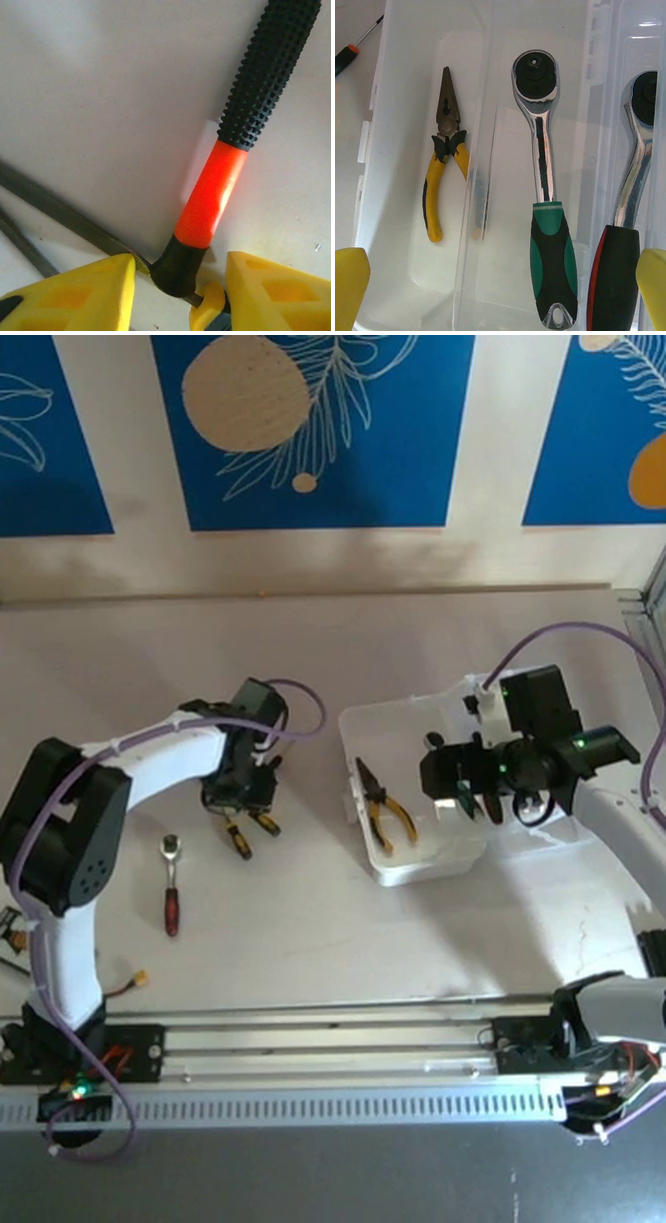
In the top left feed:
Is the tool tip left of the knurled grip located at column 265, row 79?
yep

